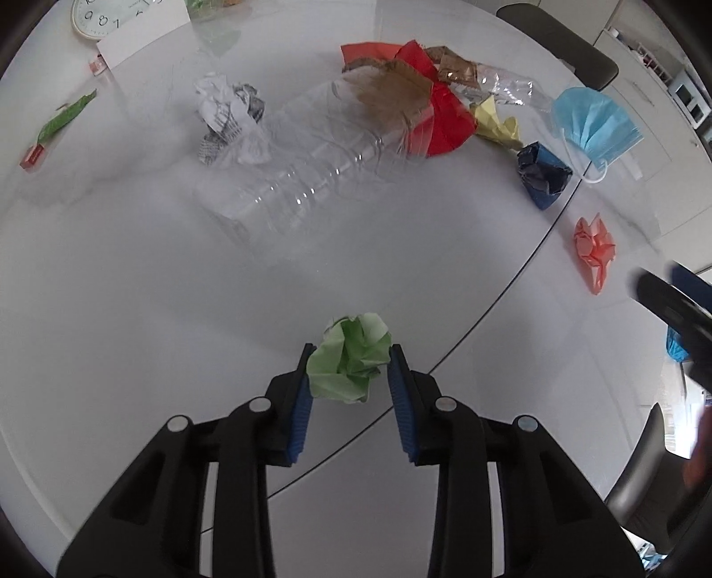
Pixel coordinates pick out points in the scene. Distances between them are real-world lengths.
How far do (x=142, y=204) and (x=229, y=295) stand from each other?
0.364ft

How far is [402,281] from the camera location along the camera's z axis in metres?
0.15

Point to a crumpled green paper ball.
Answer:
(352, 360)

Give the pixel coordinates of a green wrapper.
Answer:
[62,122]

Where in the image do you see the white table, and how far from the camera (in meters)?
(134, 312), 0.133 meters

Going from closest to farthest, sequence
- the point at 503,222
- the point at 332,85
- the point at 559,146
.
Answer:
the point at 332,85
the point at 503,222
the point at 559,146

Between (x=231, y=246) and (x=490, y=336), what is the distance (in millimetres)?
157

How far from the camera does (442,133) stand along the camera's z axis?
0.16 metres

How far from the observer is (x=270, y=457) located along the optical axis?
0.06m

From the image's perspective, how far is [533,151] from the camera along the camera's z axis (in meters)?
0.15

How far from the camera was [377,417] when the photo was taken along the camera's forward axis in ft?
0.42

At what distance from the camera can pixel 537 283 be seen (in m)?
0.15

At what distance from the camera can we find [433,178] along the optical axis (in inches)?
6.49

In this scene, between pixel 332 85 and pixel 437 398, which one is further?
pixel 332 85

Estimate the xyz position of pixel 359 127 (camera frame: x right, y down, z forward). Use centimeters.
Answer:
(0.4, -7.2, 10.6)

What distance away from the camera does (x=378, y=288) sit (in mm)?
144

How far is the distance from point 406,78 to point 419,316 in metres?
0.13

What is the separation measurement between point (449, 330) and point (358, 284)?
0.06 meters

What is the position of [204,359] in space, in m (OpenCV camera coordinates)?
(-0.079, 0.037, 0.130)
